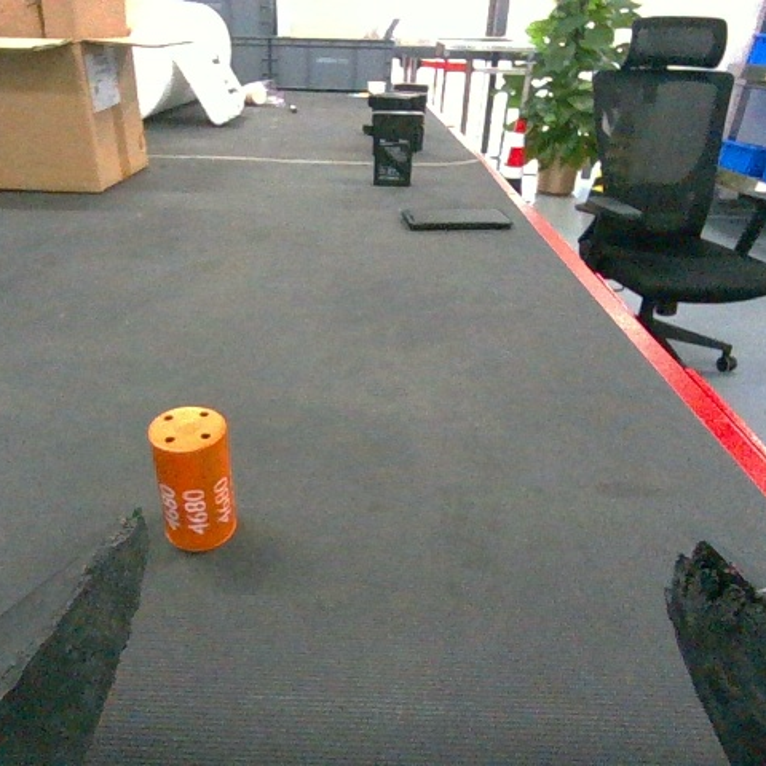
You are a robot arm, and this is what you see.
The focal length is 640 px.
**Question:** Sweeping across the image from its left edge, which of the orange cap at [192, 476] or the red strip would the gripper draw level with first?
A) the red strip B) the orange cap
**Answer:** B

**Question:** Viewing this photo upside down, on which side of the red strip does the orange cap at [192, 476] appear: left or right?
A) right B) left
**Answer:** A

